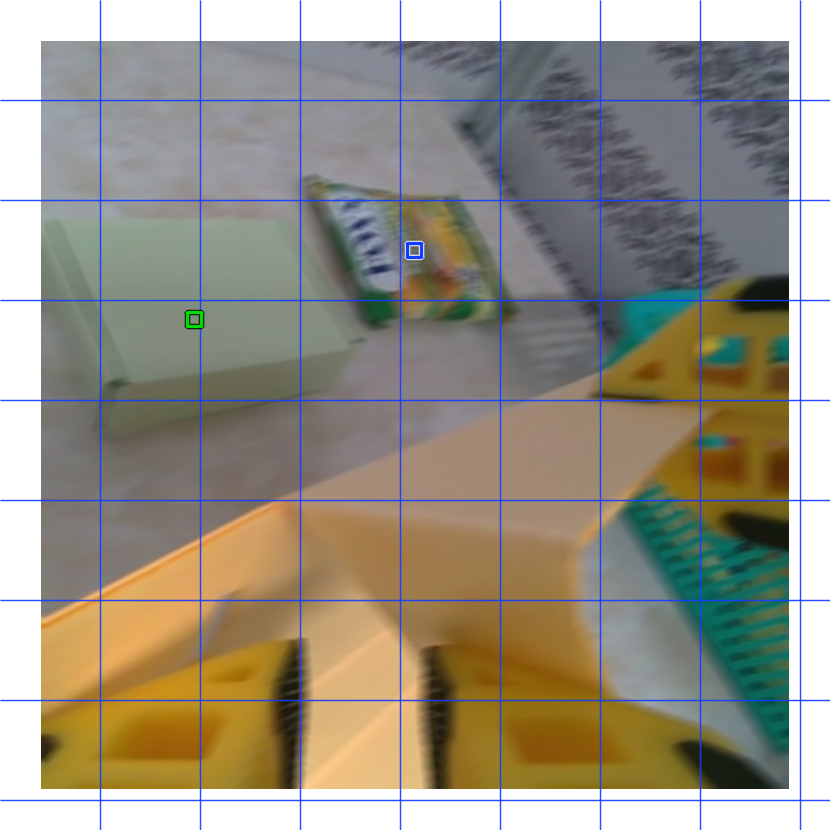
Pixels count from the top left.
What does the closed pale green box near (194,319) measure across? 111 mm
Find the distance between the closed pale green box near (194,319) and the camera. 328 mm
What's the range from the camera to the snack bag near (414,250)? 488 mm
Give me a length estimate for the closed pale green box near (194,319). 155 mm
